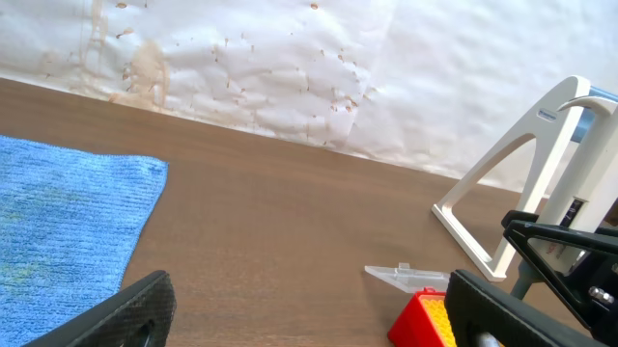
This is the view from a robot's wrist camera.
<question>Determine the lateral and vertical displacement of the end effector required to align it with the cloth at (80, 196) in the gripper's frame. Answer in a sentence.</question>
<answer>The in-plane displacement from the gripper axis to the cloth at (80, 196) amounts to 9.9 inches to the left and 3.7 inches down.</answer>
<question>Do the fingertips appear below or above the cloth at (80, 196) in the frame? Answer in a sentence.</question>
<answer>The fingertips appear below the cloth at (80, 196) in the frame.</answer>
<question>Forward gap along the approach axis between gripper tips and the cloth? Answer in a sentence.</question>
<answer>The forward offset of the cloth from the gripper's fingertips along the gripper's axis is 7.9 inches.</answer>
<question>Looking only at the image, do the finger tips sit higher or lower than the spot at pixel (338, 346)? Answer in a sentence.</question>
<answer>In the image, the finger tips appear higher than the spot at pixel (338, 346).</answer>
